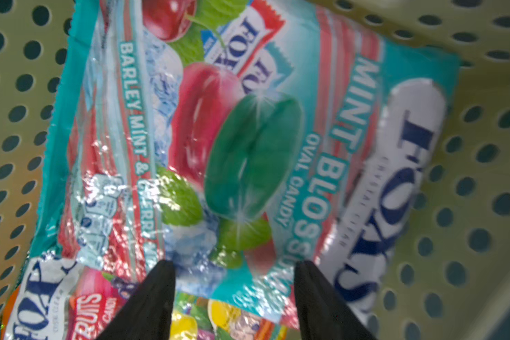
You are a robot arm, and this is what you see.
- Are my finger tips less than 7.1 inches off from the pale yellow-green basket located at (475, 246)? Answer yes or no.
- yes
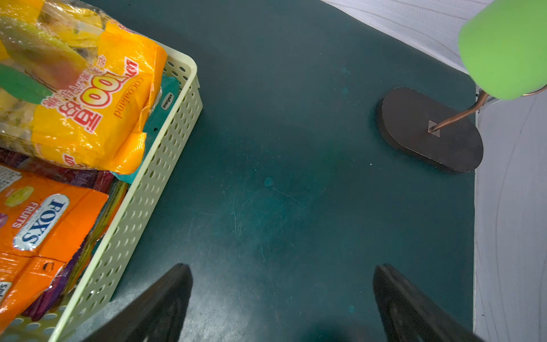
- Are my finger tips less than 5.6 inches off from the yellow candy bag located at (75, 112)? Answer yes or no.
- no
